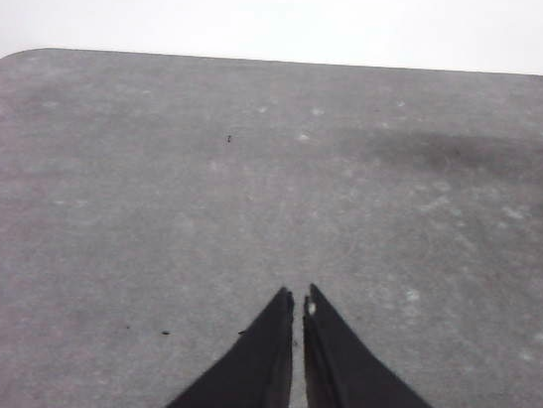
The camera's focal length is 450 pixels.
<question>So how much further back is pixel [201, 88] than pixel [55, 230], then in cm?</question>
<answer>25.0 cm</answer>
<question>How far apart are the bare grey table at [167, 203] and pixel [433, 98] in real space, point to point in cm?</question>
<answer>39.3 cm</answer>
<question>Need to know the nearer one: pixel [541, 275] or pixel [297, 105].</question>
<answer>Pixel [541, 275]</answer>
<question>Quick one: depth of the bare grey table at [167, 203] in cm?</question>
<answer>36.5 cm</answer>
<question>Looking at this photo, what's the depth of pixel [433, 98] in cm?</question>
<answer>58.3 cm</answer>
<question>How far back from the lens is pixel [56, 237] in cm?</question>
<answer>32.6 cm</answer>
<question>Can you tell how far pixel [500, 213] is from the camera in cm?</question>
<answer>36.6 cm</answer>
